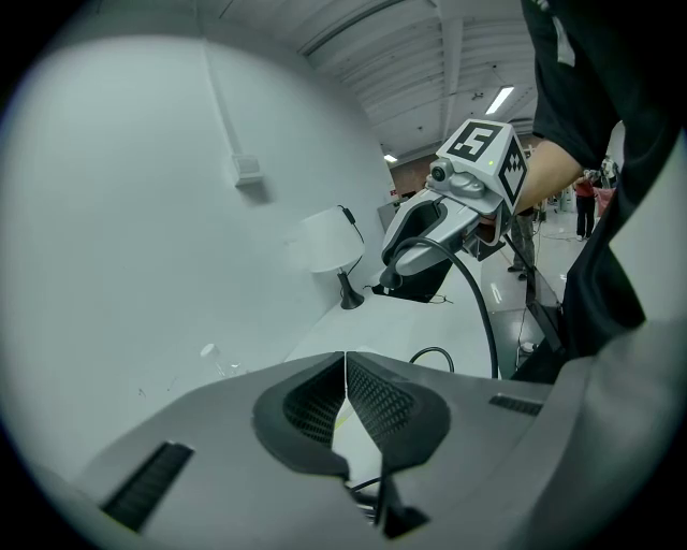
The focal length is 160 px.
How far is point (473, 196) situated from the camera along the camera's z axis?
12.5 cm

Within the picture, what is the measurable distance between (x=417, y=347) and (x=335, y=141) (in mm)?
1134

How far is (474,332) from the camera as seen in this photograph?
308 millimetres

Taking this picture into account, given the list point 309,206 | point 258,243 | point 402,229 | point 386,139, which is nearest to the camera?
point 402,229

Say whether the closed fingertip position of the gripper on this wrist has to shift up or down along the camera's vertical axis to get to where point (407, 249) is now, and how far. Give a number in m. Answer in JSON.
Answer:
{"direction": "up", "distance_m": 0.080}

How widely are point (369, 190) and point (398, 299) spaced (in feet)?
3.10

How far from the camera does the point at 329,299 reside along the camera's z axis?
2.147 feet

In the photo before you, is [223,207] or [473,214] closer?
[473,214]

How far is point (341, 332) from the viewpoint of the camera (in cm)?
49.3

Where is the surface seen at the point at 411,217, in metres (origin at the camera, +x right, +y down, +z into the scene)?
(0.083, -0.071, 0.185)

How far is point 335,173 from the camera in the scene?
2.615ft

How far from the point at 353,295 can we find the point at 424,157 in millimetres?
5139

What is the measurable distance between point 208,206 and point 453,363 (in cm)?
66.8

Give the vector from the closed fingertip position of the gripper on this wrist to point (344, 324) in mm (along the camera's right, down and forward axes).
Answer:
(-8, 113, 414)

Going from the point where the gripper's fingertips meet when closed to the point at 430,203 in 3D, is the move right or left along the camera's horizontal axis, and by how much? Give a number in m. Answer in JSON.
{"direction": "right", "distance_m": 0.093}

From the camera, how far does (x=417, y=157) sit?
383.7 cm

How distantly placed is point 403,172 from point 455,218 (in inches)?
210.63

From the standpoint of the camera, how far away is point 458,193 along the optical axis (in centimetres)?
13.8

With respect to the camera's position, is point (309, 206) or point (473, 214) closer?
point (473, 214)

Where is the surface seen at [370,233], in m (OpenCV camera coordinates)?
(0.178, -0.276, 1.052)

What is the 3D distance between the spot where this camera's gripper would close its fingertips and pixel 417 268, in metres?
0.10

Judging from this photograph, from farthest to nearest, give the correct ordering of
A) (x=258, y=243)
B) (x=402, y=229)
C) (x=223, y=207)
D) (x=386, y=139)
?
(x=386, y=139) → (x=258, y=243) → (x=223, y=207) → (x=402, y=229)

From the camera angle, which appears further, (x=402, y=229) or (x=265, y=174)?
(x=265, y=174)

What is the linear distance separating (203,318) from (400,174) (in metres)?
5.47

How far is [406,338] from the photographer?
381mm

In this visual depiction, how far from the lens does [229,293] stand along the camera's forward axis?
35.7 cm

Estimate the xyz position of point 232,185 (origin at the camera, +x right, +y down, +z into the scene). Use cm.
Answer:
(-31.7, -25.5, 37.3)
